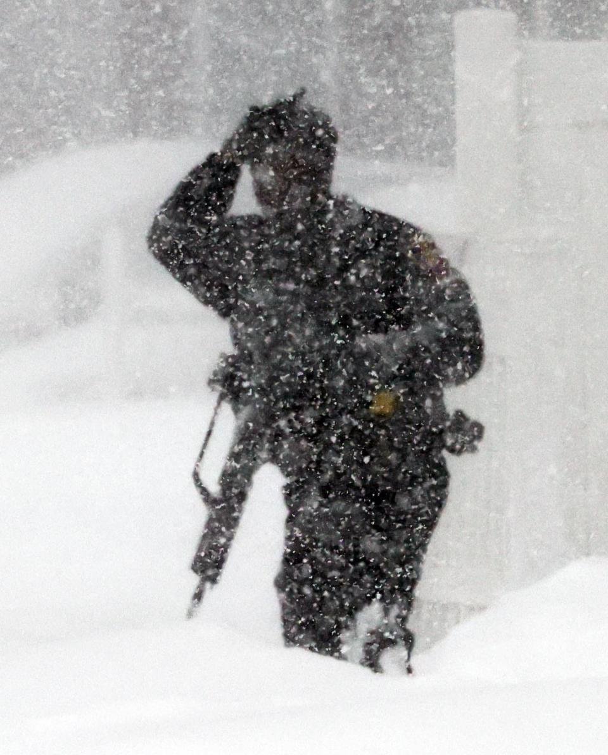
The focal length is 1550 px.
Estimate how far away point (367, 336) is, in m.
3.880
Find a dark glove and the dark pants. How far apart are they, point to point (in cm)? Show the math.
Dark glove: at (246, 138), depth ≈ 396.6 cm
Dark pants: at (357, 557), depth ≈ 392.3 cm
Offset across the image ≈ 110.1 cm
Depth offset = 396.6 − 392.3 = 4.3 cm
Distance = √(offset across the image² + depth offset²) = √(110.1² + 4.3²) = 110.2 cm
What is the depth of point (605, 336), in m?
4.626
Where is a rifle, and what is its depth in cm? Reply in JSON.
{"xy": [226, 499], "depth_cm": 401.4}
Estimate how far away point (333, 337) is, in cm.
390.7
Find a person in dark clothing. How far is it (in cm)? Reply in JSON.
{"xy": [330, 369], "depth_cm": 390.5}
